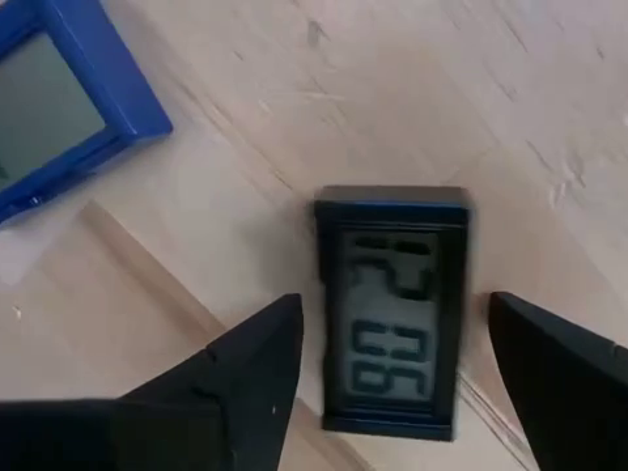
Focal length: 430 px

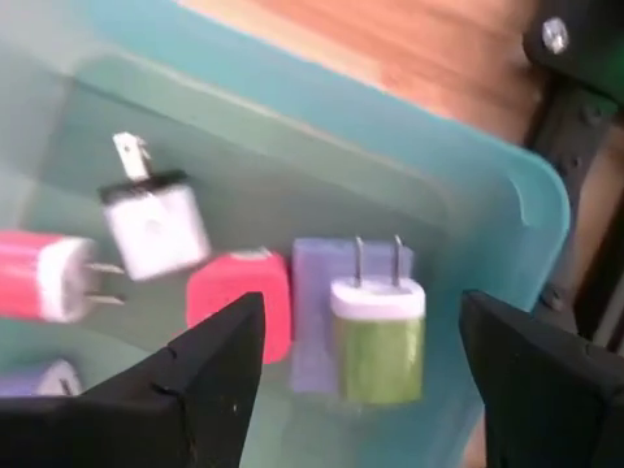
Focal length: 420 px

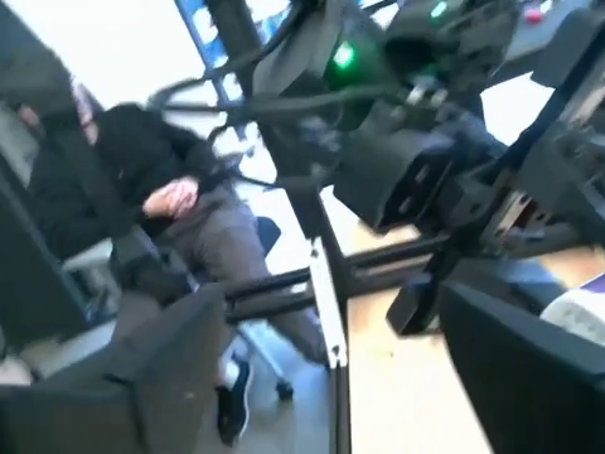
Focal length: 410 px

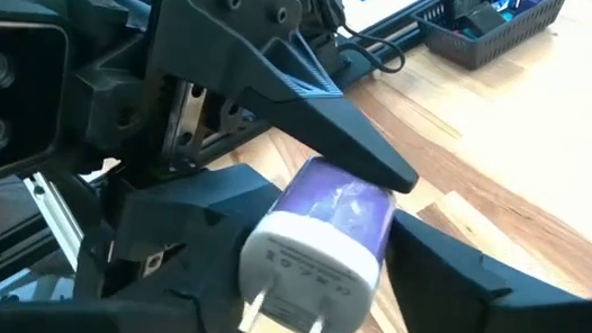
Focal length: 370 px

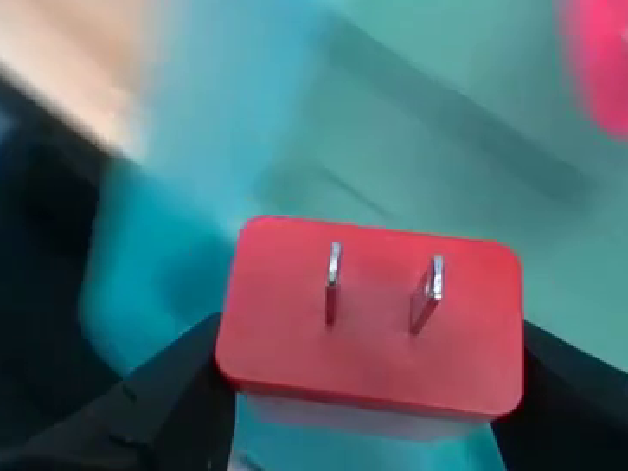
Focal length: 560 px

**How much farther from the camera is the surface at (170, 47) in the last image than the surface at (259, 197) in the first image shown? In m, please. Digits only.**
0.085

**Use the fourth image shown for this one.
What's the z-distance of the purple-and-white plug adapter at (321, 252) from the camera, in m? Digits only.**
0.076

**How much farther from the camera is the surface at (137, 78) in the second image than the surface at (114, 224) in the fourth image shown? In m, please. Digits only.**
0.045

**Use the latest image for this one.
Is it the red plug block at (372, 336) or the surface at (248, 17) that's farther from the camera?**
surface at (248, 17)

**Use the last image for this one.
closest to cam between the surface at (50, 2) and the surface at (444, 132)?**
surface at (444, 132)

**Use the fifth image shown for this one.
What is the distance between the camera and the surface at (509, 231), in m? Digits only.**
0.165

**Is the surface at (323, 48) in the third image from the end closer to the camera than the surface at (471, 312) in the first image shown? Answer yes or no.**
no

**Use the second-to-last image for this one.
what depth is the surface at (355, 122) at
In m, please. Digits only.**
0.102

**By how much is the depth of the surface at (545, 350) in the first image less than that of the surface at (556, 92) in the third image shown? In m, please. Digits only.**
0.100

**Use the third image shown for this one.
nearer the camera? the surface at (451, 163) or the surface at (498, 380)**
surface at (498, 380)

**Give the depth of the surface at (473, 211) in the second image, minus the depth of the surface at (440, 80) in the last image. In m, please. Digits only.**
0.024

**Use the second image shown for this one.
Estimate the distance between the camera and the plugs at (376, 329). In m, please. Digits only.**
0.130

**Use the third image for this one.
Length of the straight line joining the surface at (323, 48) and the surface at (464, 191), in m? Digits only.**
0.101

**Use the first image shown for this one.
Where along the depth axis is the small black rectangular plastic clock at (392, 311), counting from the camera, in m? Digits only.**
0.093

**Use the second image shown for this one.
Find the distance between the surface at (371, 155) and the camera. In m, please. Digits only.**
0.179

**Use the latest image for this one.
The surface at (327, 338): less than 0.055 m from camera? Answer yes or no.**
no

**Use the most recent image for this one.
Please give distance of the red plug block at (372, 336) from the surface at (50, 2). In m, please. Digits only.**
0.187

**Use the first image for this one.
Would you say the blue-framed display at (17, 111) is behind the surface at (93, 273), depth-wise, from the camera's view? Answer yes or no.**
no

